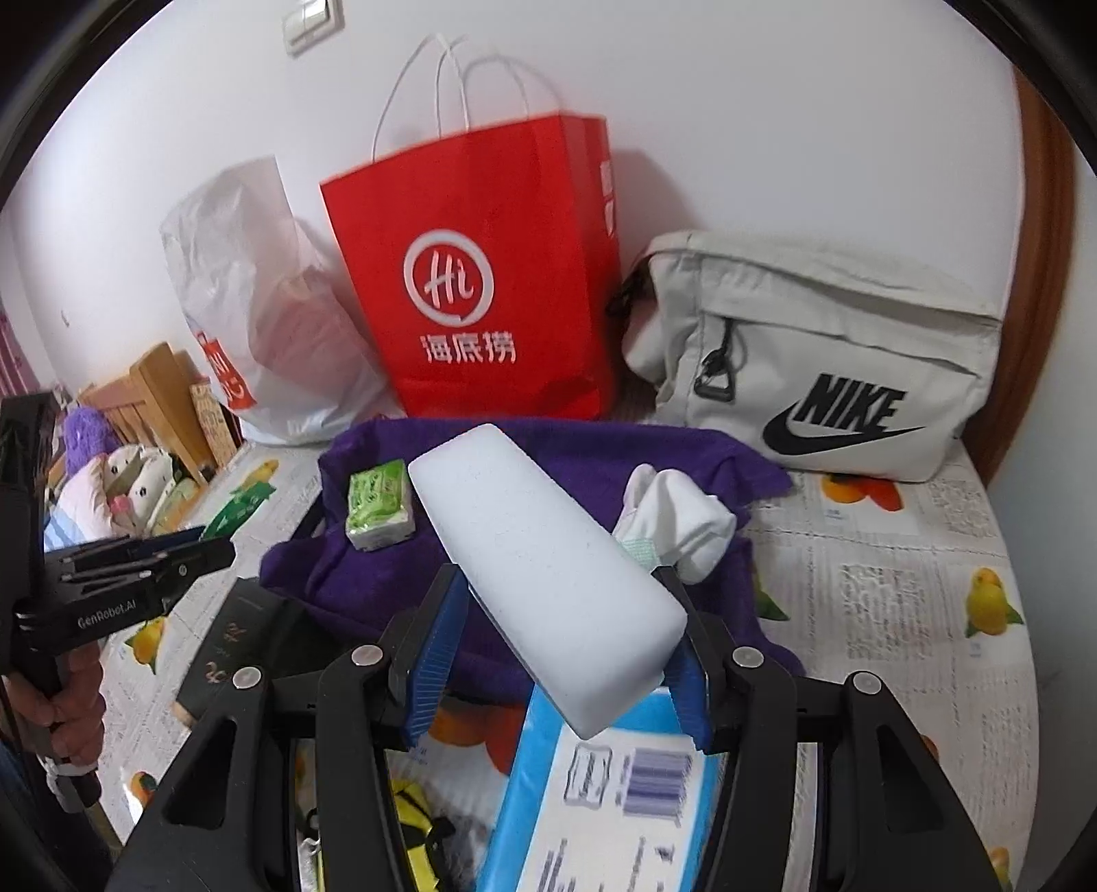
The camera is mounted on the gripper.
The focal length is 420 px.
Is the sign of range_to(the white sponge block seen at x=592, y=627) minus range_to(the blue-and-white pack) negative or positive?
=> negative
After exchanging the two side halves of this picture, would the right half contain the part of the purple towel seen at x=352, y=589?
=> yes
